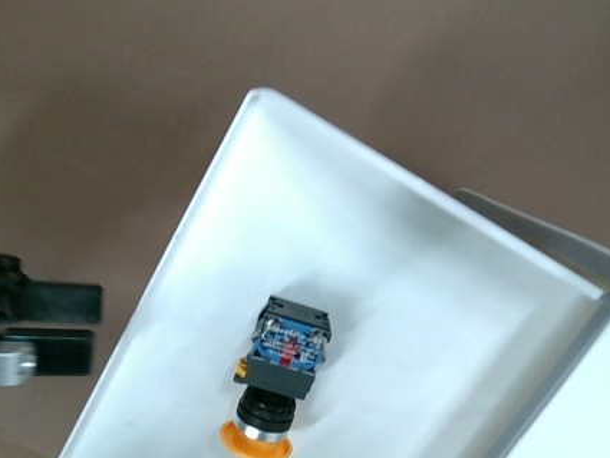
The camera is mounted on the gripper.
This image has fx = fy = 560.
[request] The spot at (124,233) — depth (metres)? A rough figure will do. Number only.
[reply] 0.50
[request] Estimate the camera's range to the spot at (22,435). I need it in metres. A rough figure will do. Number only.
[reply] 0.54
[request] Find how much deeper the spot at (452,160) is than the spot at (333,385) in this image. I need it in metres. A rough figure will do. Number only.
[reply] 0.19
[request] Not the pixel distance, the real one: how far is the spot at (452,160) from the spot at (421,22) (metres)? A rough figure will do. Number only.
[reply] 0.11
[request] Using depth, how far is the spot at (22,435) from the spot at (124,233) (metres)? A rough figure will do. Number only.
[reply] 0.23
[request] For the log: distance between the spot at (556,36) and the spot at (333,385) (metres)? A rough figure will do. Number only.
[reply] 0.35
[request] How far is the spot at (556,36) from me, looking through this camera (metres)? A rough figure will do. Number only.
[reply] 0.46
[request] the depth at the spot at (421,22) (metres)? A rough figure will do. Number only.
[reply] 0.46
